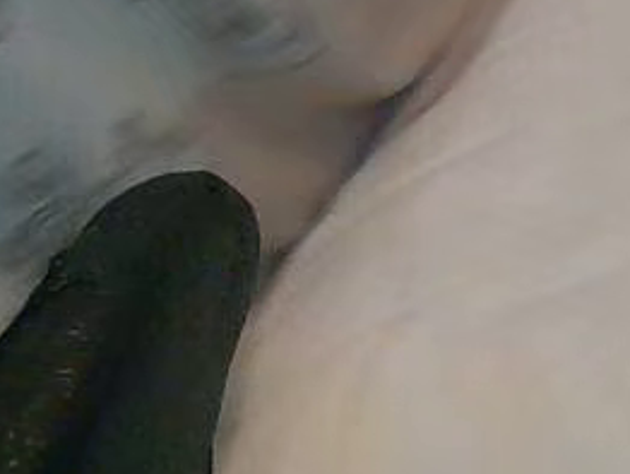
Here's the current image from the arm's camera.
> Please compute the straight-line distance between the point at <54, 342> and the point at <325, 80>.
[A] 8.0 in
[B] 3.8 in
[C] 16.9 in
[C] 16.9 in
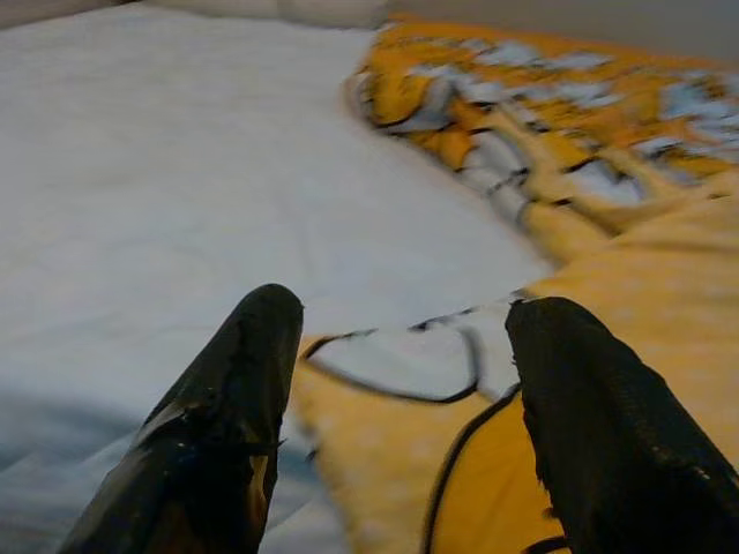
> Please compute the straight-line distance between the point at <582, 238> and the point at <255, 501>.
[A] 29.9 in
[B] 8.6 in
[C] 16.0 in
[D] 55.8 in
[C] 16.0 in
